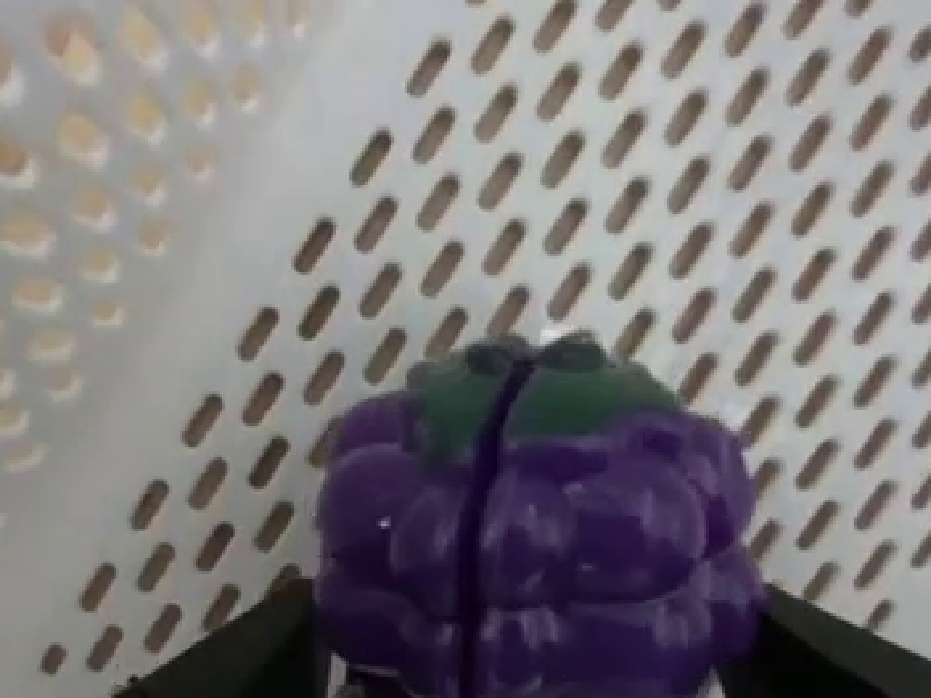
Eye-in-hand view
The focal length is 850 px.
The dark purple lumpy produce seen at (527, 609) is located 0.03 metres from the end effector's fingertips.
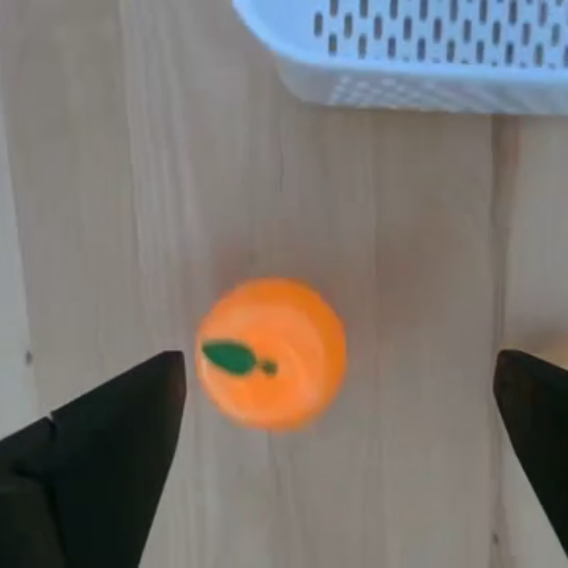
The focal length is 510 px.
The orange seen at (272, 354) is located 0.06 metres from the end effector's fingertips.
